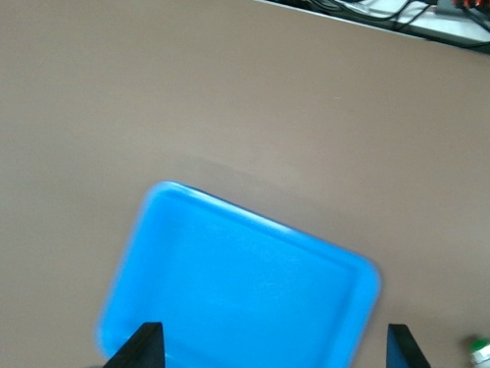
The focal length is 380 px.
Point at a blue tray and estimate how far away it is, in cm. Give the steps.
Location: (262, 305)
Opposite edges: (119, 267), (350, 360)
Size in the image = sqrt((350 - 119)**2 + (360 - 267)**2) = 249 px
Actual size ~ 33.9 cm
Distance = focal length * actual size / size in the image = 380 * 33.9 / 249 = 51.7 cm
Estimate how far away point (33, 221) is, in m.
0.575
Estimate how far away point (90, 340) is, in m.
0.555
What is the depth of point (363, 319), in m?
0.486
